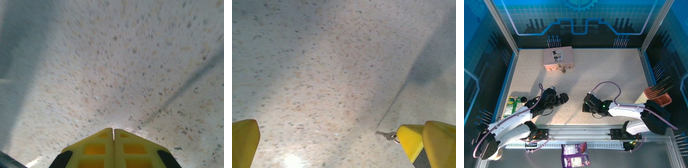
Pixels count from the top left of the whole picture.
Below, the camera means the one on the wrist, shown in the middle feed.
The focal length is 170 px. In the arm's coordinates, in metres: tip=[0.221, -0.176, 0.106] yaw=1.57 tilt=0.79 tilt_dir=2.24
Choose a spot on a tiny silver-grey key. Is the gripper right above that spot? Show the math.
Tiny silver-grey key: at (388, 135)
Going straight down, the gripper lands at: (280, 99)
Error right in the image ~ 0.164 m
Error up in the image ~ -0.075 m
Image right, in the arm's axes = (cos(yaw), sin(yaw)) = (cos(1.57), sin(1.57)) = (0.001, 1.000)
Image up, in the arm's axes = (-sin(yaw), cos(yaw)) = (-1.000, 0.001)
Move = error right * image right + error up * image up = 0.164 * (0.001, 1.000) + (-0.075) * (-1.000, 0.001) = (0.075, 0.164) m
New position = tip + move = (0.221, -0.176) + (0.075, 0.164) = (0.296, -0.012) m
Length of the move = sqrt(0.075**2 + 0.164**2) = 0.180 m
Lined up (within 0.02 m)? 0.180 >= 0.02, so no
